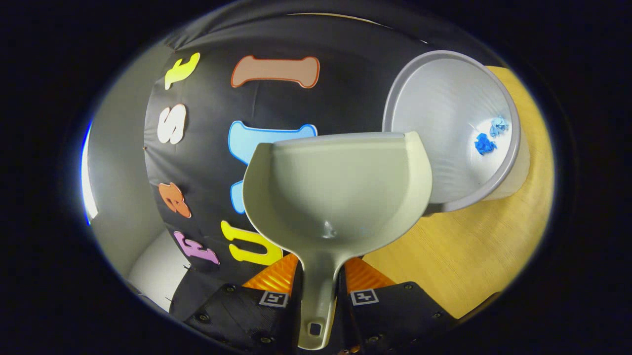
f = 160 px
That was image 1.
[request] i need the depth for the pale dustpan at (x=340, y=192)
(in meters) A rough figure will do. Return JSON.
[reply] {"result_m": 0.16}
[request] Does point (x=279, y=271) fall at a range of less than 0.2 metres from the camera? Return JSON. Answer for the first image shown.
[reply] {"result": true}
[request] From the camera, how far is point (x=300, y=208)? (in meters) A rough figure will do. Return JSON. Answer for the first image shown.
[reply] {"result_m": 0.17}
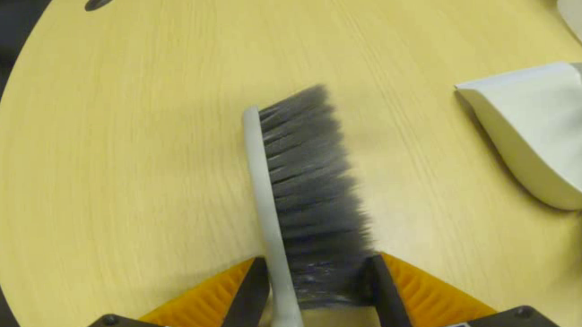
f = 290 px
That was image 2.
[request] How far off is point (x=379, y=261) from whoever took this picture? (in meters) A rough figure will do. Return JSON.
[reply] {"result_m": 0.12}
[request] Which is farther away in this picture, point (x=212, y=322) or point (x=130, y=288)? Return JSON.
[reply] {"result": "point (x=130, y=288)"}
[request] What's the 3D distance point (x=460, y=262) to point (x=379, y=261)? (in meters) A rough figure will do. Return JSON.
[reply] {"result_m": 0.06}
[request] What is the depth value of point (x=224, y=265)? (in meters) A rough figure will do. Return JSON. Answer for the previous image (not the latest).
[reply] {"result_m": 0.52}
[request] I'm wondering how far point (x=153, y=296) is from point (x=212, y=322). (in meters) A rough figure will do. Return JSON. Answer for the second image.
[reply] {"result_m": 0.08}
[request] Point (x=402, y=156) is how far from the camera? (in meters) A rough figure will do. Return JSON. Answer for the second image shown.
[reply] {"result_m": 0.16}
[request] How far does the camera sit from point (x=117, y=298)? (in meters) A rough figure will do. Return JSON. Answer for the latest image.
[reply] {"result_m": 0.14}
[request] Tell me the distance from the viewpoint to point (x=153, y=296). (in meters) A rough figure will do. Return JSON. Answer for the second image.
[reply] {"result_m": 0.14}
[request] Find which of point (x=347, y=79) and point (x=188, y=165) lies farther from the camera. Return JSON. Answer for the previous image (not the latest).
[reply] {"result": "point (x=188, y=165)"}
